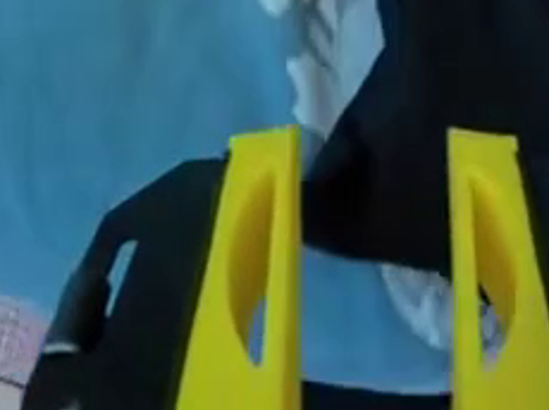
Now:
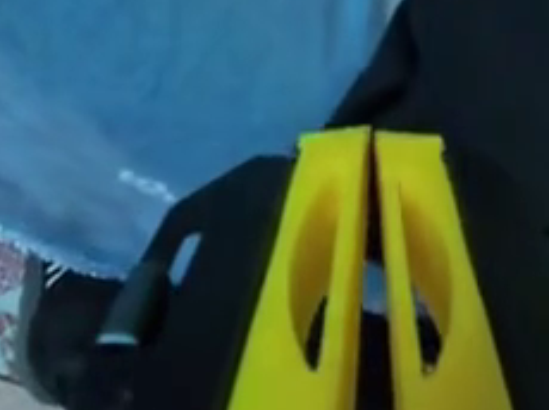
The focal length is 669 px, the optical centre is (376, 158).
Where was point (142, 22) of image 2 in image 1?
[64, 253]
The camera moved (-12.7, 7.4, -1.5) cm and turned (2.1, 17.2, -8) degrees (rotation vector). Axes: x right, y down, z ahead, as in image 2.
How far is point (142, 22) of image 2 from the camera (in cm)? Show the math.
Match in image 1: (64, 253)
Lens distortion: too large to triangulate
Depth: about 22.9 cm
